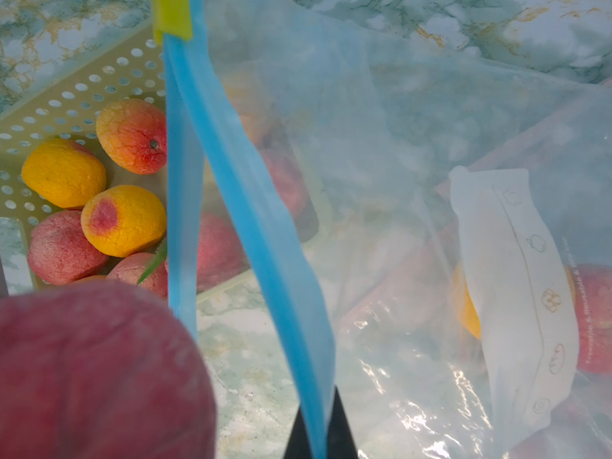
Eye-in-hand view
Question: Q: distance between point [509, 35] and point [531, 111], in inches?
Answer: Point [531, 111] lies at a distance from point [509, 35] of about 2.8 in.

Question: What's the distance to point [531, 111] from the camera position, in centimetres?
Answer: The camera sees point [531, 111] at a depth of 26.4 cm.

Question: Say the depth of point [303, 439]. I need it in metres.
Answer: From the lens, point [303, 439] is about 0.071 m away.

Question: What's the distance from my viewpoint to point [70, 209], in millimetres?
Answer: In this image, the depth of point [70, 209] is roughly 309 mm.

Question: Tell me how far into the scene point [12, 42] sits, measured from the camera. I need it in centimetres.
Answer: Point [12, 42] lies at roughly 37.8 cm from the camera.

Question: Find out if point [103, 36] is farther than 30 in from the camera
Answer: no

